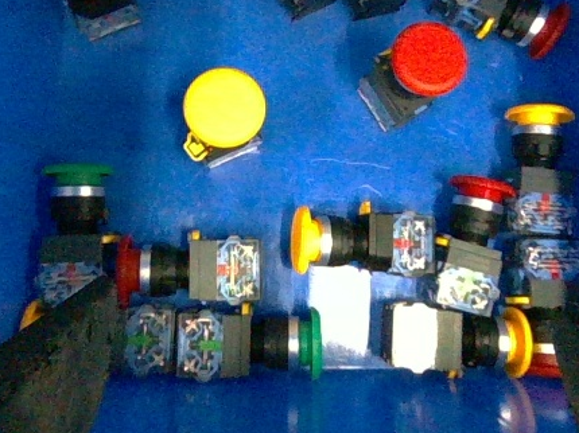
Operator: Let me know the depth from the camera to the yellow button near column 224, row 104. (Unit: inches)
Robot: About 10 inches.
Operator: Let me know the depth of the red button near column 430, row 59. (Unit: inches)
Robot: About 10 inches.
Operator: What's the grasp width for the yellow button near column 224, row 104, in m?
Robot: I'd put it at 0.04 meters.
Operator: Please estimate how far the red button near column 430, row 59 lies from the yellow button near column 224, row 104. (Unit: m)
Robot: It comes to 0.10 meters.
